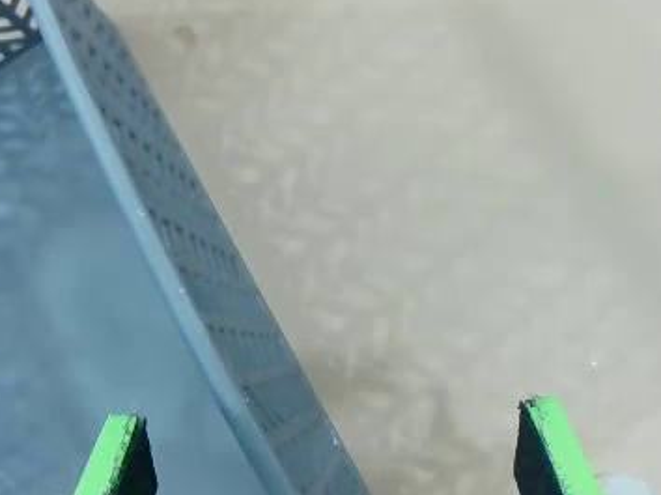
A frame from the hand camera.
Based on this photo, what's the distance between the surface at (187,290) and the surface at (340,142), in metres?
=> 0.142 metres
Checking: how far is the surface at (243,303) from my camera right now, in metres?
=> 0.220 metres
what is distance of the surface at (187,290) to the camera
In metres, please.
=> 0.146 metres
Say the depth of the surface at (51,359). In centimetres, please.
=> 27.4 centimetres
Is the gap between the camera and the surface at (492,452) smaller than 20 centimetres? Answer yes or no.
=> No
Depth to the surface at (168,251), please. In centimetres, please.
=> 14.9 centimetres
